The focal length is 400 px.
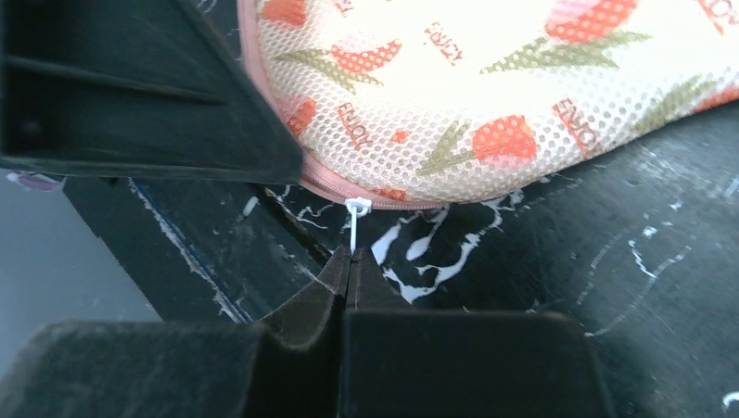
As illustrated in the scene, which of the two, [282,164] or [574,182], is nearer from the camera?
[282,164]

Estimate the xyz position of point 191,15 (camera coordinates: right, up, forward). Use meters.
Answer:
(-0.047, 0.051, 0.105)

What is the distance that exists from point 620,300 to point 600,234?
2.8cm

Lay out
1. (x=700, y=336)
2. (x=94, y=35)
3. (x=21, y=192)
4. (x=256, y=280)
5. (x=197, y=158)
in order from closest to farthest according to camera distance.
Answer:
(x=94, y=35)
(x=197, y=158)
(x=700, y=336)
(x=256, y=280)
(x=21, y=192)

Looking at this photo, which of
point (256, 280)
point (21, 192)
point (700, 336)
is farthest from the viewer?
point (21, 192)

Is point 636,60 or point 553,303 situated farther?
point 553,303

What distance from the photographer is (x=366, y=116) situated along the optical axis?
0.14 meters

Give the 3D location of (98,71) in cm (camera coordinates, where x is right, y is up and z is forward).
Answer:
(-6.8, 3.5, 10.1)

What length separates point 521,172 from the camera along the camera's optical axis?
133 millimetres

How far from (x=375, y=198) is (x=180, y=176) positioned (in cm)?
6.3

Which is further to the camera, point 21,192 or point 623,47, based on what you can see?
point 21,192

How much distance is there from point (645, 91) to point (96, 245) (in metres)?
0.36

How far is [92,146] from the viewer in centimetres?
10.5

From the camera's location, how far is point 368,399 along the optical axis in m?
0.03

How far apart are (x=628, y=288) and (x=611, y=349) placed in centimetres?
2.6

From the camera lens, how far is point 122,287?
0.987 ft

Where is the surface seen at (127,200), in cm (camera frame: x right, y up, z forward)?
(-17.9, 0.6, 29.8)

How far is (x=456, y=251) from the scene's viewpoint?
0.621 feet

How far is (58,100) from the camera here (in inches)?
3.90

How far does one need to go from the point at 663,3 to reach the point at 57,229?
0.42 meters

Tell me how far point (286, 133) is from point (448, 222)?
93mm

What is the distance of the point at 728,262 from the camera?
0.474 ft

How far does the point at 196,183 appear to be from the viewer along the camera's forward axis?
269 millimetres
